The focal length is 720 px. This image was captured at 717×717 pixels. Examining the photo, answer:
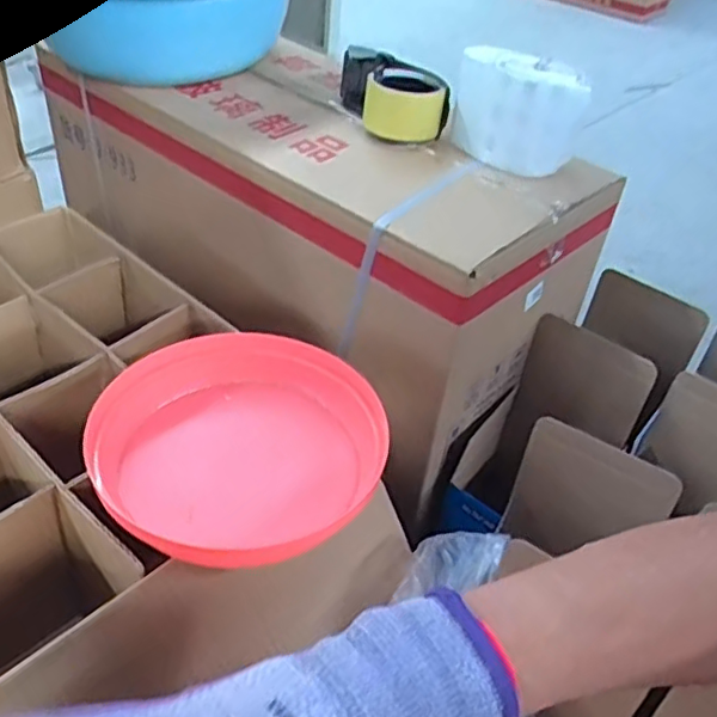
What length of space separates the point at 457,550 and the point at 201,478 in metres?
0.219

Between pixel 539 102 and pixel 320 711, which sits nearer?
pixel 320 711

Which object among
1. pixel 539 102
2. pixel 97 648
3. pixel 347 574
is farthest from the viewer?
pixel 539 102

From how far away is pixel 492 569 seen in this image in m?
0.589

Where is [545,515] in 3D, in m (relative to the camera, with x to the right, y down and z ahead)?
(0.188, 0.158, 0.725)

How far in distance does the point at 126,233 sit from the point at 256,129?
1.042 ft

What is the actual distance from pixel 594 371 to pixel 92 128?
702 millimetres

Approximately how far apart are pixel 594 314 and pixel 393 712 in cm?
76.4

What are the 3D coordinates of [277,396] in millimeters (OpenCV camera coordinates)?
(-73, 34, 650)

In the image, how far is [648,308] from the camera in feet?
2.808

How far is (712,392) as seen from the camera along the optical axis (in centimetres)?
72.0

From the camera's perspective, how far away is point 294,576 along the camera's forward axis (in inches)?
22.78

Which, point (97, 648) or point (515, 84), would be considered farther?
point (515, 84)

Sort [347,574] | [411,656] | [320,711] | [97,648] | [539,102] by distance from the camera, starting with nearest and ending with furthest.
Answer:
[320,711], [411,656], [97,648], [347,574], [539,102]

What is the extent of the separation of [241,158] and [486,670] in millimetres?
623

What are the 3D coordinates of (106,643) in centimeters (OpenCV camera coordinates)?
(-16.9, 19.1, 48.4)

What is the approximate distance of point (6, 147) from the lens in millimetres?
860

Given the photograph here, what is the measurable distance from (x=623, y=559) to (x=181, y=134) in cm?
70.3

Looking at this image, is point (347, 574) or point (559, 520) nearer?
point (347, 574)

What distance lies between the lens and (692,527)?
0.316 m

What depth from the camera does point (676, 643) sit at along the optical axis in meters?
0.275

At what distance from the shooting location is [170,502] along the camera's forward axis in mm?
566

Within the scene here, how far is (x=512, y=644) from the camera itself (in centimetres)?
25.8
